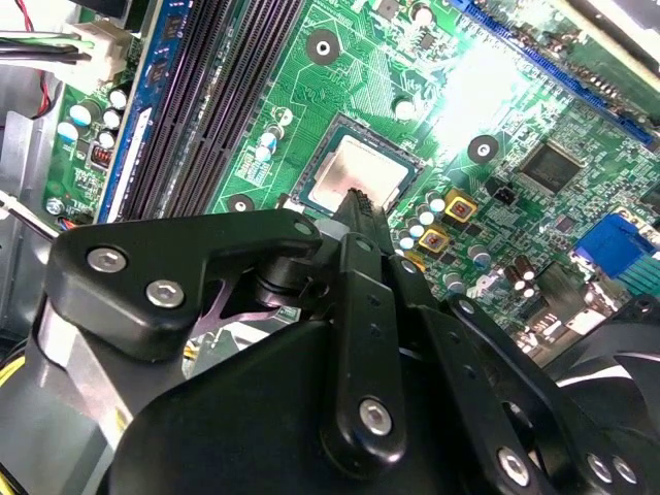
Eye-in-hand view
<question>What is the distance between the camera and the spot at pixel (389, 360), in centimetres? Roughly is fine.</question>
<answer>about 8 centimeters</answer>
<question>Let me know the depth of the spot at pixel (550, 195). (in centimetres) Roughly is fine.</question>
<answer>about 18 centimeters</answer>
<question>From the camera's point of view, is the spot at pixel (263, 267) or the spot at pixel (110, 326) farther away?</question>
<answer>the spot at pixel (263, 267)</answer>
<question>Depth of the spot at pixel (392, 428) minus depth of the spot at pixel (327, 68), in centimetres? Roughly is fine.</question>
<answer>about -9 centimeters</answer>
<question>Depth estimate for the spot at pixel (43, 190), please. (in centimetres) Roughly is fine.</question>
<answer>about 18 centimeters</answer>
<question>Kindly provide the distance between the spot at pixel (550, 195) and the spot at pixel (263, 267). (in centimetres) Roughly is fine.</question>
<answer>about 13 centimeters</answer>
